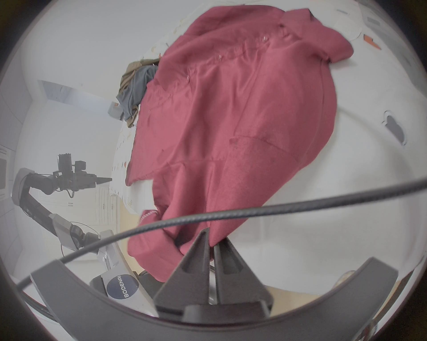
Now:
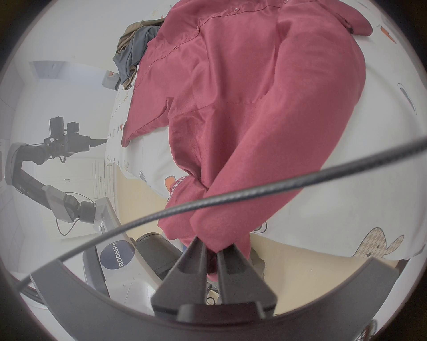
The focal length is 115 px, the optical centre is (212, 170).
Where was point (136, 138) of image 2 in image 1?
[139, 181]
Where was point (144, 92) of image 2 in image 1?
[144, 138]
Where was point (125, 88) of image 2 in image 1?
[129, 126]
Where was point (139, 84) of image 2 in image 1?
[140, 127]
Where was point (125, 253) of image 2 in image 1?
[129, 286]
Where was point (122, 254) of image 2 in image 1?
[127, 286]
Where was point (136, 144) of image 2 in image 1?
[138, 186]
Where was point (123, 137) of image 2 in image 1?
[127, 177]
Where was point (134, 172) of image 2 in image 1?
[137, 210]
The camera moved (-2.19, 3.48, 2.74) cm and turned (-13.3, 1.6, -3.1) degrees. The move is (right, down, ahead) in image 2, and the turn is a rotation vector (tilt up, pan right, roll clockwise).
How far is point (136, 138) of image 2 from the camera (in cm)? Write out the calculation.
Match in image 1: (139, 181)
Lens distortion: too large to triangulate
Depth ≈ 29.0 cm
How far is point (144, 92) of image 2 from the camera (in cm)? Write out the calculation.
Match in image 1: (144, 138)
Lens distortion: too large to triangulate
Depth ≈ 24.8 cm
